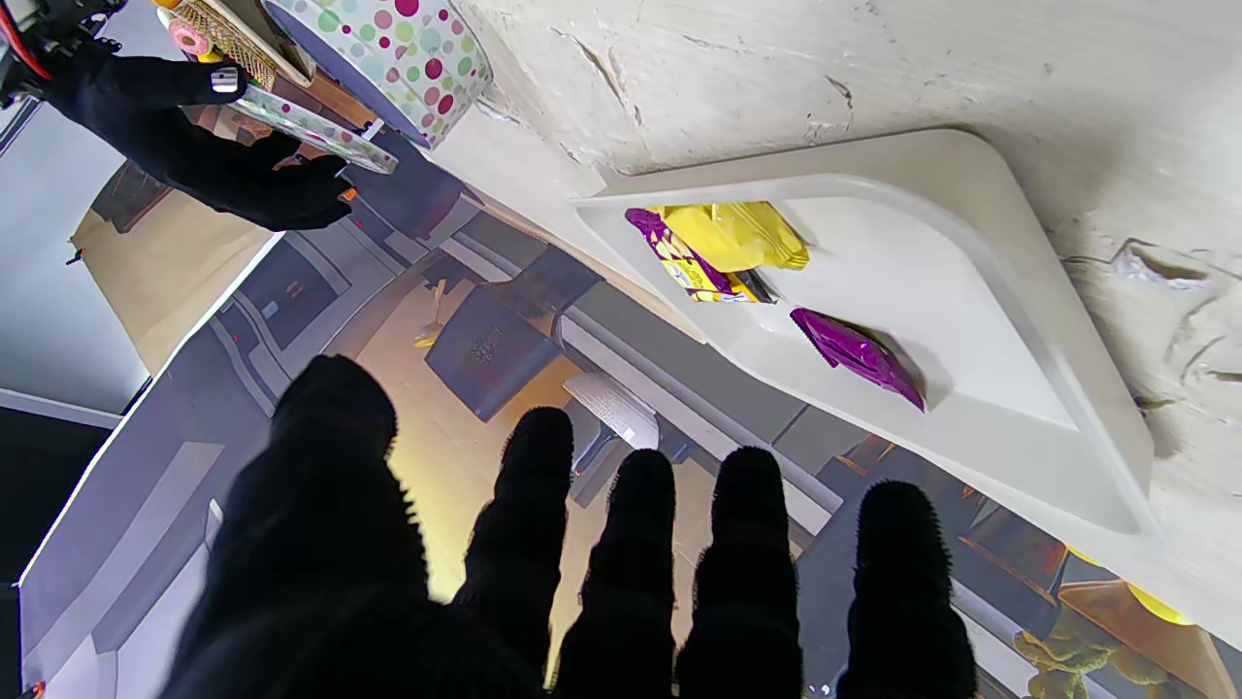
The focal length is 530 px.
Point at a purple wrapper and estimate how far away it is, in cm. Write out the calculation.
Pixel: (858, 358)
Edge pixels: (794, 322), (913, 380)
Apparent size = √((913 - 794)² + (380 - 322)²) = 132 px
Actual size ≈ 7.7 cm
Depth = focal length × actual size / apparent size = 530 × 7.7 / 132 = 30.9 cm
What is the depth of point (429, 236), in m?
0.89
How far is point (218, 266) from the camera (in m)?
2.20
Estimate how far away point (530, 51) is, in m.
0.32
